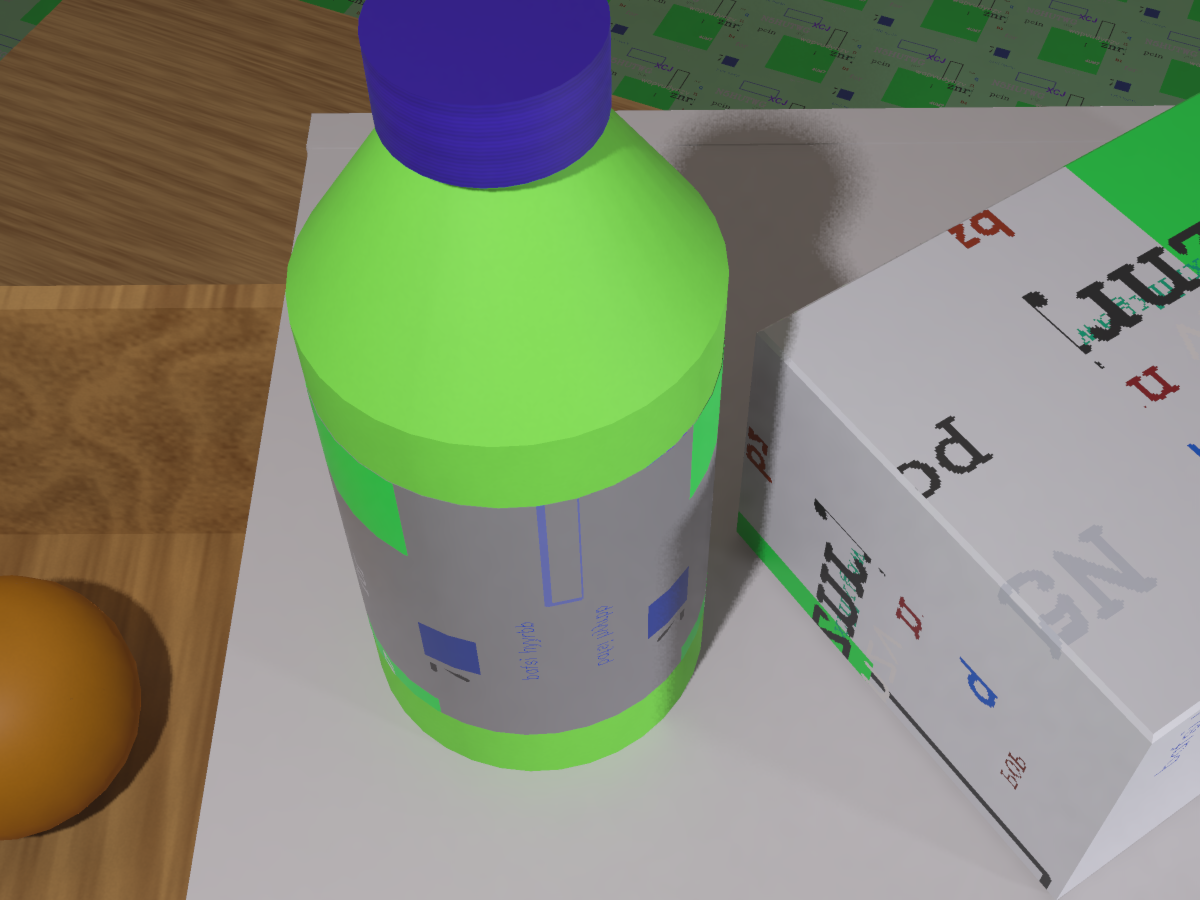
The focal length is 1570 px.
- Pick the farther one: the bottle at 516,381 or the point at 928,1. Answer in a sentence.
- In terms of distance to the camera, between the bottle at 516,381 and the point at 928,1 the larger belongs to the point at 928,1.
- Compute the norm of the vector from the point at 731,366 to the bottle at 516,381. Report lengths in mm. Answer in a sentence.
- The vector from the point at 731,366 to the bottle at 516,381 has a length of 143 mm.
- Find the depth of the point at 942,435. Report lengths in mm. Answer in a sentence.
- The depth of the point at 942,435 is 248 mm.
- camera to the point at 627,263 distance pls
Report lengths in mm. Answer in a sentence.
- In camera coordinates, the point at 627,263 has a depth of 201 mm.
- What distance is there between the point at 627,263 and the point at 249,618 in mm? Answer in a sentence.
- From the point at 627,263 to the point at 249,618 it is 136 mm.
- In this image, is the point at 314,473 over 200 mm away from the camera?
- Yes
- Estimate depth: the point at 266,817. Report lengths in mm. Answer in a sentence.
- From the lens, the point at 266,817 is about 278 mm away.
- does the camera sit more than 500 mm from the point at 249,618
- No
